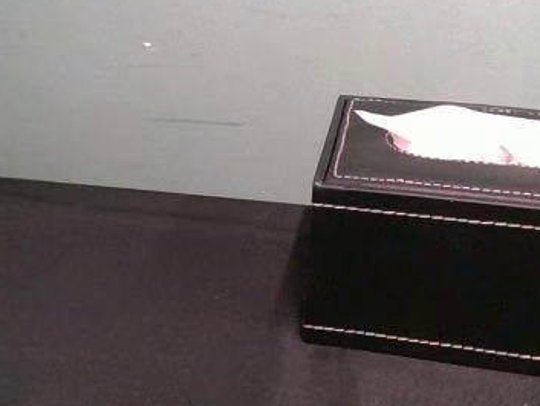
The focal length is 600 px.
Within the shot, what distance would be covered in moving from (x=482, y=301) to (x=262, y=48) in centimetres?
45.0

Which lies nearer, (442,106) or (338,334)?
(338,334)

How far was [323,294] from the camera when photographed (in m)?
0.306

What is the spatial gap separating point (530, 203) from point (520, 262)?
2.9 centimetres

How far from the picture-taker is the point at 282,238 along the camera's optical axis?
0.416 meters

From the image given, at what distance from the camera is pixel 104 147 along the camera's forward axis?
76.6 centimetres

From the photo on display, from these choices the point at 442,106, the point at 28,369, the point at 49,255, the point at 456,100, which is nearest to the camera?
the point at 28,369

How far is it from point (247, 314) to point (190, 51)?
1.386 feet

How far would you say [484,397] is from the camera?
29.2 centimetres

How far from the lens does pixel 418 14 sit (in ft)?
2.048

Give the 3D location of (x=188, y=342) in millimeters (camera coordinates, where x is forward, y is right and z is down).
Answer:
(321, -44, 75)

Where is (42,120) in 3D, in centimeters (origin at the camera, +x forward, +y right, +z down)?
(76.3, -29.1, -10.5)

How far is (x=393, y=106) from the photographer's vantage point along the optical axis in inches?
14.25

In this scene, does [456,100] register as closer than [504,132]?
No

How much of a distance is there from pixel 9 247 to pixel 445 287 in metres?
0.280

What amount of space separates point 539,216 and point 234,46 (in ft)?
1.556

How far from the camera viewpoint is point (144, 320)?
335mm

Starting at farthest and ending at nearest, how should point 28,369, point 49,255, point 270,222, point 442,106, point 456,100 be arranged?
point 456,100, point 270,222, point 49,255, point 442,106, point 28,369

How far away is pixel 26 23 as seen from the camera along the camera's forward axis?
2.318 ft

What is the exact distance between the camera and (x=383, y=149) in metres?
0.308

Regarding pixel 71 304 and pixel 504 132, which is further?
pixel 71 304

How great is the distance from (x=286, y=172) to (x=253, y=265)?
0.360 meters

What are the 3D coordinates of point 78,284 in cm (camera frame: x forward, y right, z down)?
(36.4, -11.8, 5.0)
